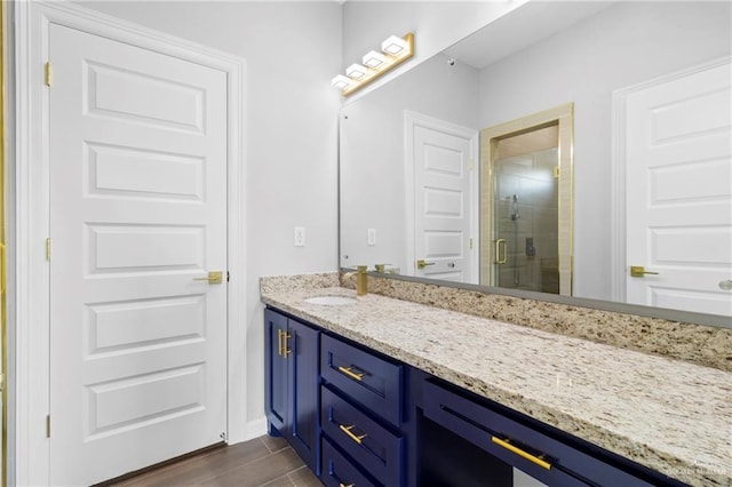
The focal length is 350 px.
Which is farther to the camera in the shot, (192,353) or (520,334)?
(192,353)

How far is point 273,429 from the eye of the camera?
6.63 feet

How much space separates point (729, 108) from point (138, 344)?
233 cm

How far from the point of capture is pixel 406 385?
3.51 ft

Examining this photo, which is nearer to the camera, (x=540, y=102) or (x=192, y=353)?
(x=540, y=102)

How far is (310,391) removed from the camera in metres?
1.57

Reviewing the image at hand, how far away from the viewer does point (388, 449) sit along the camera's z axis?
1114 mm

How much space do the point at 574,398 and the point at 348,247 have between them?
170 centimetres

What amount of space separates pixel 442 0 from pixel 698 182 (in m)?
1.41

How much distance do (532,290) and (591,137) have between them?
1.90ft

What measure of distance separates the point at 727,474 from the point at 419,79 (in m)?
1.83

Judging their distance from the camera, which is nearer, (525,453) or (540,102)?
(525,453)

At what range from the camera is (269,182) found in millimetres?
2088

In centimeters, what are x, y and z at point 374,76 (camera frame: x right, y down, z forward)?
(5, -101, 214)

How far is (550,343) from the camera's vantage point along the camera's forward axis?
112 cm

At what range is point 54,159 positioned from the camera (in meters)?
1.52

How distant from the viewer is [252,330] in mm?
2041

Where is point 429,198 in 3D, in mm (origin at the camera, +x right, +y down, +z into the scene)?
(320, -228, 1783)

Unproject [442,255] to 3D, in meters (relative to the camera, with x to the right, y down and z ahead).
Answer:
(0.38, 0.06, 1.75)

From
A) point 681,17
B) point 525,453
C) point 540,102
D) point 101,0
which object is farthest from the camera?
point 101,0

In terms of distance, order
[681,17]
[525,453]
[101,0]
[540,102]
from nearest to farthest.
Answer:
1. [525,453]
2. [681,17]
3. [540,102]
4. [101,0]

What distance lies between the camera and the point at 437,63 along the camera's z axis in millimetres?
1755

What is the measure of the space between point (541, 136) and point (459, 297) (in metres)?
0.75
